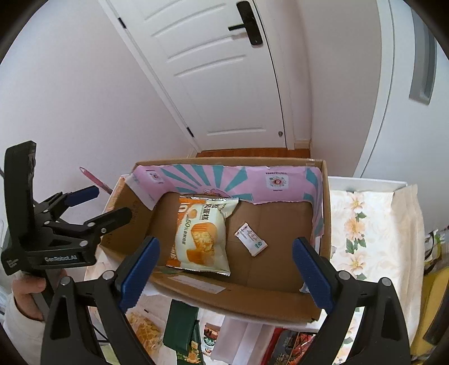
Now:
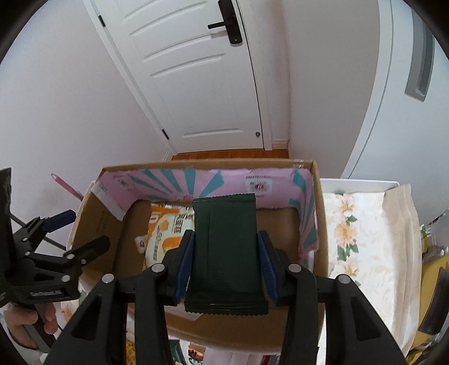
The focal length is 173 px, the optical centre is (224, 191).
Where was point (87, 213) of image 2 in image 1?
[120, 202]
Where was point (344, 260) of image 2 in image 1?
[352, 252]
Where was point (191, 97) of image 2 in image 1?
[215, 97]
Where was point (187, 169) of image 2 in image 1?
[215, 165]
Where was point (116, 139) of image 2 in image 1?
[141, 136]
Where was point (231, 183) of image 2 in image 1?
[253, 178]
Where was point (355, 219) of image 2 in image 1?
[365, 216]
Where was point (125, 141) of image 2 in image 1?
[150, 138]
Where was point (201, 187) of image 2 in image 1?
[227, 181]
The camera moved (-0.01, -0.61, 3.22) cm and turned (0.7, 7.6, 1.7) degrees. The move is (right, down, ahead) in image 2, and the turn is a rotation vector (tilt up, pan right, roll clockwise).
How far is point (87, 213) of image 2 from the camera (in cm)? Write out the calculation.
Match in image 1: (120, 202)
Lens distortion: too large to triangulate
Estimated depth ≈ 20.7 cm
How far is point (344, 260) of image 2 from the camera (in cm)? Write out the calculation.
Match in image 1: (352, 252)
Lens distortion: too large to triangulate
Estimated depth ≈ 17.9 cm
